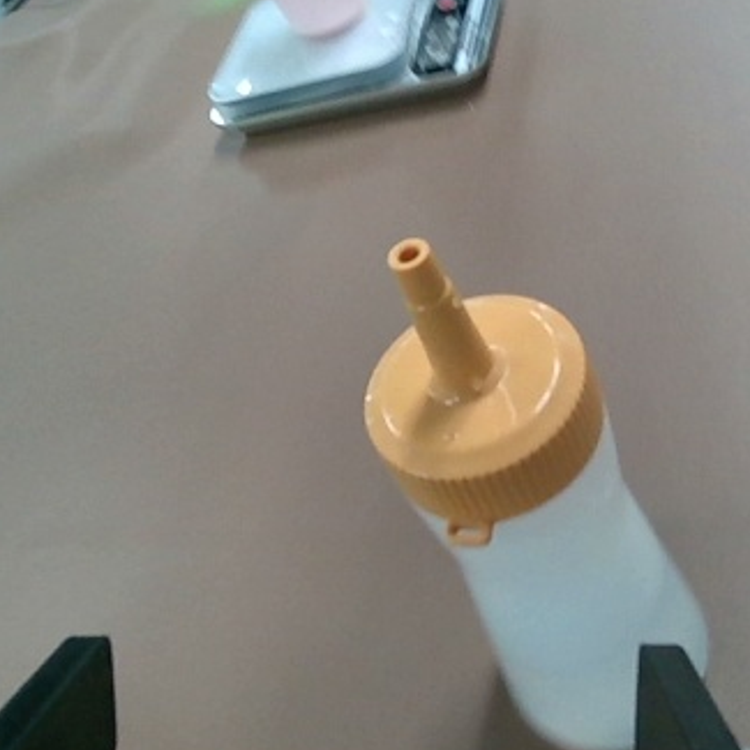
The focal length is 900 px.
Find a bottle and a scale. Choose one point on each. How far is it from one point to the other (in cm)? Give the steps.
Bottle: pixel (485, 407), depth ≈ 19.1 cm
Scale: pixel (423, 38), depth ≈ 59.8 cm
Difference in the image plane ≈ 21.6 cm
Depth difference = 59.8 - 19.1 = 40.7 cm
Total distance = sqrt(difference in the image plane^2 + depth difference^2) = sqrt(21.6^2 + 40.7^2) = 46.1 cm
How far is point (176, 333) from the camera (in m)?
0.513
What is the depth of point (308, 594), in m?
0.367
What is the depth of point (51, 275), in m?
0.599
